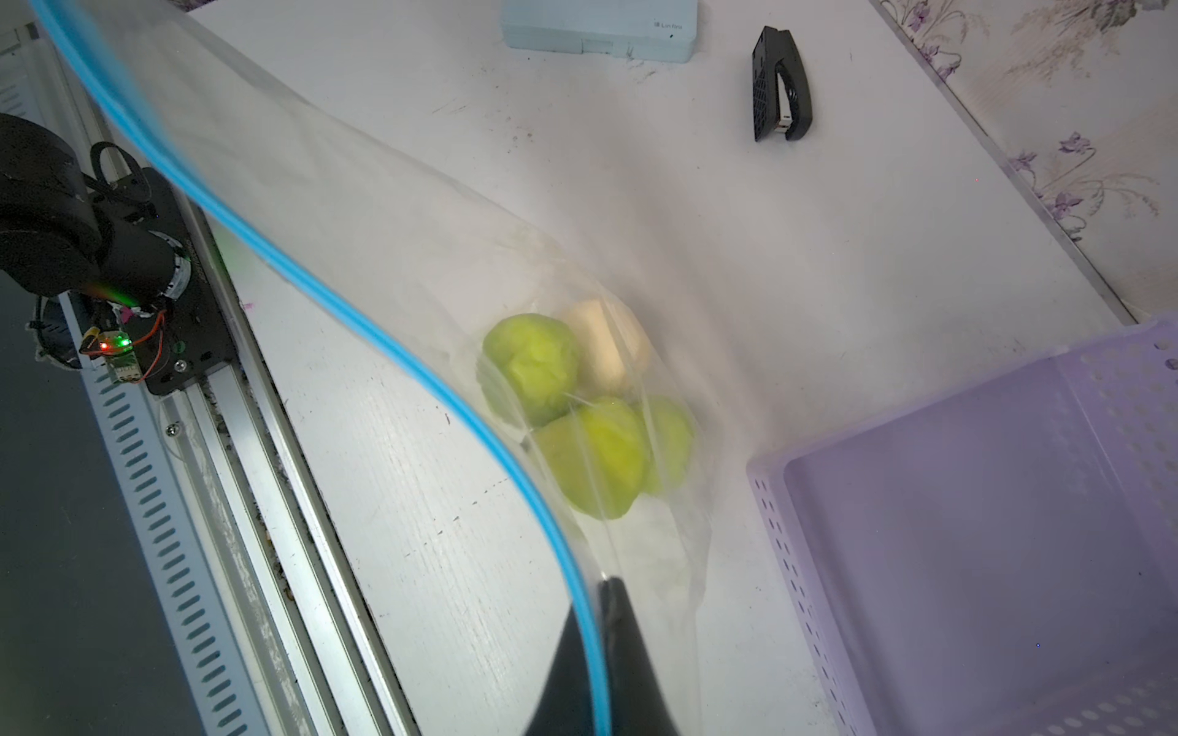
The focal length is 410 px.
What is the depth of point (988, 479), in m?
0.358
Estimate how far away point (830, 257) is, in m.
0.399
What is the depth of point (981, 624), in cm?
33.5
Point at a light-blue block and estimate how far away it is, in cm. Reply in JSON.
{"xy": [635, 29], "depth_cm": 41.9}
